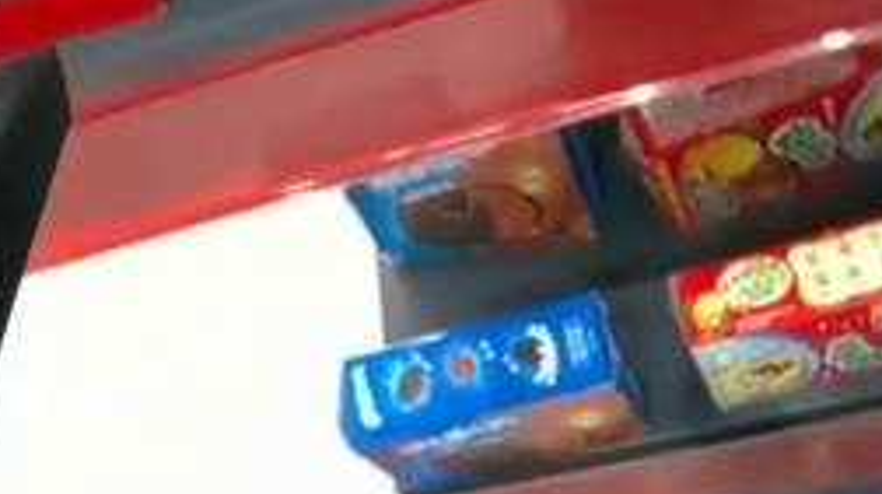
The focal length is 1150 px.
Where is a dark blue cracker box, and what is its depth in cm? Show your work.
Location: (495, 397)
Edges: (348, 437), (622, 364)
Span in the image = sqrt((622 - 348)^2 + (437 - 364)^2) = 284 px
Physical span ≈ 13.3 cm
Distance = focal length * physical span / span in the image = 1150 * 13.3 / 284 = 53.9 cm
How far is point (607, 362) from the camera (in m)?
0.510
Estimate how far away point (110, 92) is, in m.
0.265
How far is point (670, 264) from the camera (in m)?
0.595
